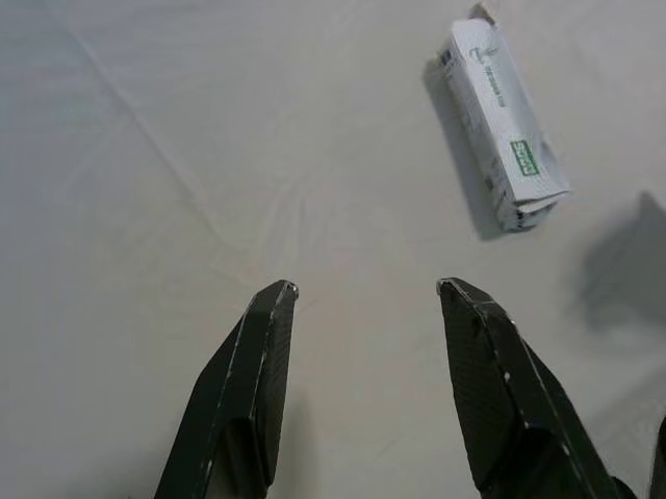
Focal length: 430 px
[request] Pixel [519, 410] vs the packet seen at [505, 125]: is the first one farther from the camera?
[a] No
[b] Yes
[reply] a
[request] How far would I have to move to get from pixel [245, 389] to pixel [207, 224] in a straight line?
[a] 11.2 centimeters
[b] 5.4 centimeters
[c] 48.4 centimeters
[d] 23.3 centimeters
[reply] d
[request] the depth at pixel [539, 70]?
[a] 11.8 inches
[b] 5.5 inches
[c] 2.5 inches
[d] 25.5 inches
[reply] a
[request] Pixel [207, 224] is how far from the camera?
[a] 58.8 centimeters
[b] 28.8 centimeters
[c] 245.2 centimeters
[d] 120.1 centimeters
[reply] b
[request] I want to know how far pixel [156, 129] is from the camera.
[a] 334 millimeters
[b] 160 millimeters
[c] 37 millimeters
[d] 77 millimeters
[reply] a
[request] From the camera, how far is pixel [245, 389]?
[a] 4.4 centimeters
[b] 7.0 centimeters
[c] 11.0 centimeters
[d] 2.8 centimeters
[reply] b
